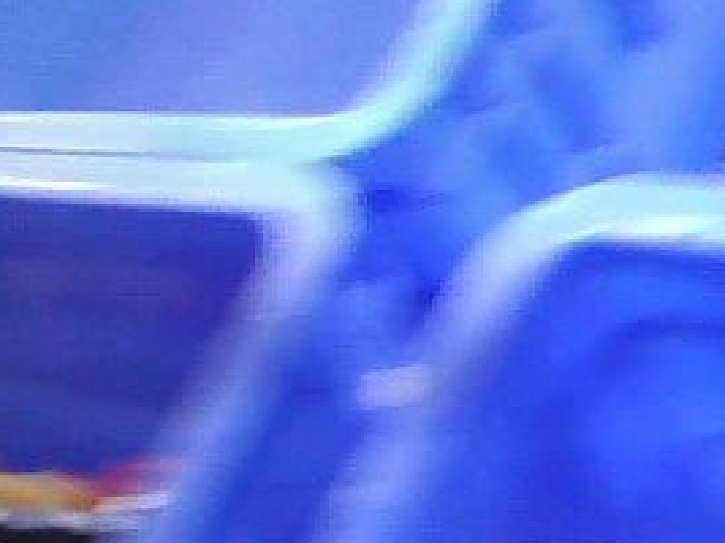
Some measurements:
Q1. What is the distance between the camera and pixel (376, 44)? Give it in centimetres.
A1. 61.6

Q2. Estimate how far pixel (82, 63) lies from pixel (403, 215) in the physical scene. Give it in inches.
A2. 16.9

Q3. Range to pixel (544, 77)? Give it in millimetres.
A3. 364

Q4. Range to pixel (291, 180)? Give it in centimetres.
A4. 30.8

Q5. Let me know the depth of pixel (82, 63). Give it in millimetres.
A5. 721

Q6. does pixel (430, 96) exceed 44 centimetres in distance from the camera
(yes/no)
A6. No.

